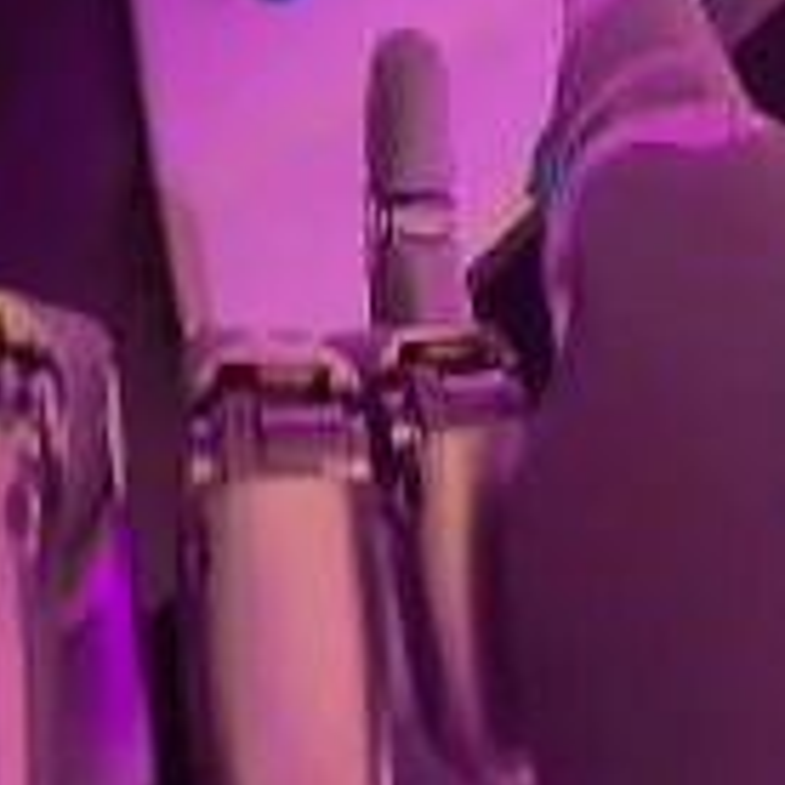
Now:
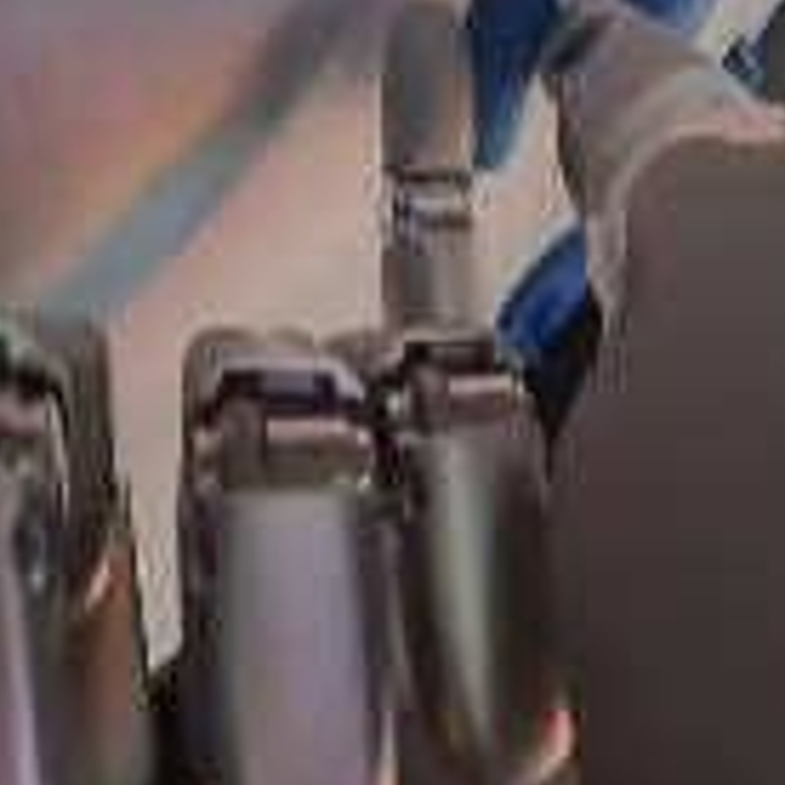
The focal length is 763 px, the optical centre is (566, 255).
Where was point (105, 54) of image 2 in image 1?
out of view
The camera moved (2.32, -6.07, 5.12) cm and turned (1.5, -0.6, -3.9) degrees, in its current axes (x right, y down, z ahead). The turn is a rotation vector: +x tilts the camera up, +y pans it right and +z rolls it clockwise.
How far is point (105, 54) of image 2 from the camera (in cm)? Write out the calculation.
In image 1: out of view, so can't triangulate
Depth by eye ≈ 9.2 cm
